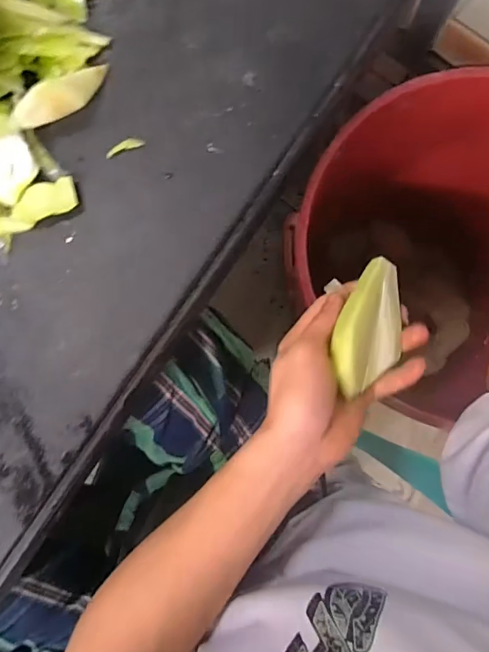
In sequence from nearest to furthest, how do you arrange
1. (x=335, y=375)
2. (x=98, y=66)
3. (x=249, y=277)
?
(x=335, y=375) → (x=98, y=66) → (x=249, y=277)

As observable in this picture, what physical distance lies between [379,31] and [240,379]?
32.2 cm

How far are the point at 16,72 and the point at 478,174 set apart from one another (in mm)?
689

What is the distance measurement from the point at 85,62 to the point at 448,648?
1.444 feet

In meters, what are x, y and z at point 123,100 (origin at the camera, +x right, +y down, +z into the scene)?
(-0.094, -0.176, 0.349)

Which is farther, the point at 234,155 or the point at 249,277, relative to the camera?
the point at 249,277

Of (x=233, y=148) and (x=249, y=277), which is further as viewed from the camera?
(x=249, y=277)

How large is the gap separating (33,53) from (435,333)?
0.884 meters

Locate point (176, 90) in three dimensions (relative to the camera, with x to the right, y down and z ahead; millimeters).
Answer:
(-53, -183, 346)

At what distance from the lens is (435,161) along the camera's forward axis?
30.45 inches

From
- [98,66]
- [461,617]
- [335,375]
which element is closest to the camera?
[461,617]

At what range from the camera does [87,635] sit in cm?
32.2

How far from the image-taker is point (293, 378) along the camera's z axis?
1.020 feet

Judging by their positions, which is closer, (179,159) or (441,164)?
(179,159)

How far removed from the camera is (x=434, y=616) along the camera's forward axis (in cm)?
23.3

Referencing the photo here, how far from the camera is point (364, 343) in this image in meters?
0.321

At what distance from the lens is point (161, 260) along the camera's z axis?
1.100 ft

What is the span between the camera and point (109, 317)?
328 mm

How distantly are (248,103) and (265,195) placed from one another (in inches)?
2.75

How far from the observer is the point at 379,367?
341 millimetres

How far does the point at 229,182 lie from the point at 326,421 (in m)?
0.190

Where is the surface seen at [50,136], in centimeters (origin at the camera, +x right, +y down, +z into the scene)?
(-15.0, -14.7, 34.7)

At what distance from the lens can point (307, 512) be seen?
41.4cm
